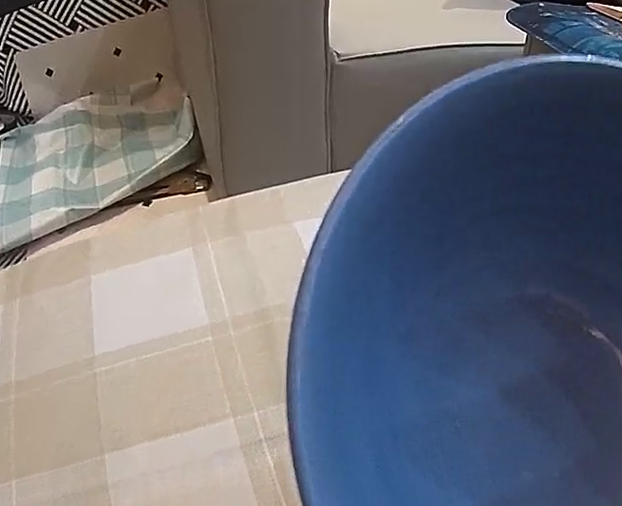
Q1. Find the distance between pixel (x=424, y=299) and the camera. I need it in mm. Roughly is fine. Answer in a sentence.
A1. The picture puts pixel (x=424, y=299) at a depth of 160 mm.

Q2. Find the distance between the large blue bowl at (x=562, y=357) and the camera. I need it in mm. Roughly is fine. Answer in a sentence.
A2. The picture puts the large blue bowl at (x=562, y=357) at a depth of 180 mm.

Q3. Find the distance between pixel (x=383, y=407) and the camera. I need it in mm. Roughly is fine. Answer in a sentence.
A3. The picture puts pixel (x=383, y=407) at a depth of 145 mm.

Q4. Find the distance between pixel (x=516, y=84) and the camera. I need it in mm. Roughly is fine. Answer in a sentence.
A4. The picture puts pixel (x=516, y=84) at a depth of 135 mm.

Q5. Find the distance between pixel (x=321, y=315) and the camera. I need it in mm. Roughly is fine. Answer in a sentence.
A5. The picture puts pixel (x=321, y=315) at a depth of 119 mm.

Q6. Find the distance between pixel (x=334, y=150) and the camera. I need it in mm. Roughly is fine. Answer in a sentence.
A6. The picture puts pixel (x=334, y=150) at a depth of 1017 mm.

